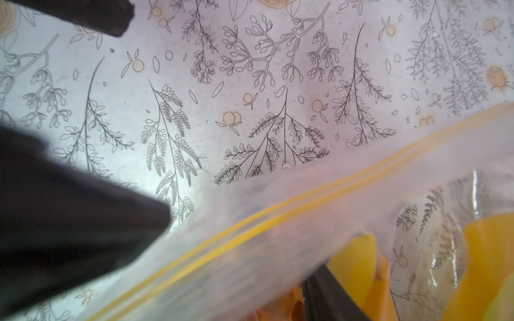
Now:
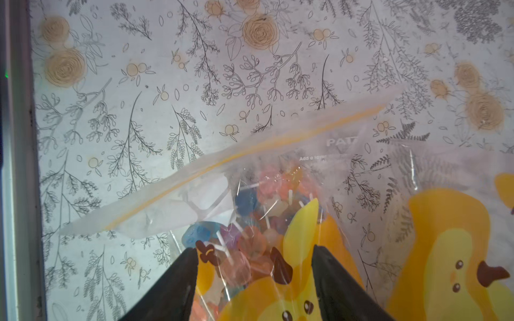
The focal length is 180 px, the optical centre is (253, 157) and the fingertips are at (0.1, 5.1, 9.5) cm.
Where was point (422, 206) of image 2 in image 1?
[485, 234]
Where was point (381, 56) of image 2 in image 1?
[430, 29]
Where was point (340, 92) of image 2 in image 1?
[376, 75]
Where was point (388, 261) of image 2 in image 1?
[420, 291]
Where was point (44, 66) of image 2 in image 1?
out of view
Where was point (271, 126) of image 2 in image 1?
[285, 116]
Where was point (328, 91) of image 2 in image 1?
[362, 73]
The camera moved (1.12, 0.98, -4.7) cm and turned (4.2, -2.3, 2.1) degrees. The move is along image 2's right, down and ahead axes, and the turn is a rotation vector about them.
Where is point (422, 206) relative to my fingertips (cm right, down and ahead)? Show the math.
Match in image 1: (485, 234)
Lens distortion: small
Corrected for the turn = (485, 234) rotated by (-4.2, 2.3, -2.1) degrees = (517, 245)
Shift in x = 517 - 422 = 95 px
Pixels from centre = 517 - 253 = 264 px
Depth = (focal length × move right - pixels from centre × move ahead) / shift = (180 × 1.12 - 264 × (-4.7)) / 95 = (201.6 - (-1240.8)) / 95 = 1442.4 / 95 = 15.2 cm
Right of the camera ≈ 14.3 cm
Down from the camera ≈ 3.9 cm
From the fingertips = (right, down, depth) - fingertips = (14.3, 3.9, 15.2) - (0.1, 5.1, 9.5) = (14.2, -1.2, 5.7) cm
Between the fingers? no
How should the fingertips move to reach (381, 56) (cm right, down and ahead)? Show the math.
Match in image 1: (430, 29)
Lens distortion: small
Corrected for the turn = (430, 29) rotated by (-4.2, 2.3, -2.1) degrees = (431, 37)
Shift in x = 431 - 381 = 50 px
Pixels from centre = 431 - 253 = 178 px
Depth = (focal length × move right - pixels from centre × move ahead) / shift = (180 × 1.12 - 178 × (-4.7)) / 50 = (201.6 - (-836.6)) / 50 = 1038.2 / 50 = 20.8 cm
Right of the camera ≈ 14.8 cm
Down from the camera ≈ -10.9 cm
From the fingertips = (right, down, depth) - fingertips = (14.8, -10.9, 20.8) - (0.1, 5.1, 9.5) = (14.7, -16.0, 11.3) cm
Between the fingers? no
